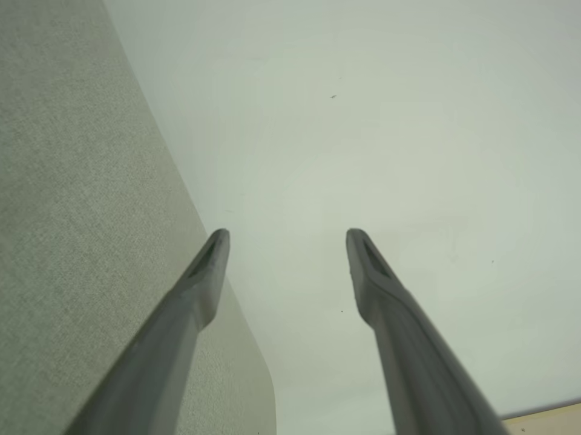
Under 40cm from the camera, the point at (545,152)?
No.
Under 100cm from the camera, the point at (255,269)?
Yes.
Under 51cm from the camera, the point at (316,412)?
No.
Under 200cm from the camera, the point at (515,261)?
Yes.
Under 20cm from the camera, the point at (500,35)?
No.
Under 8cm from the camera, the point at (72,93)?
No.
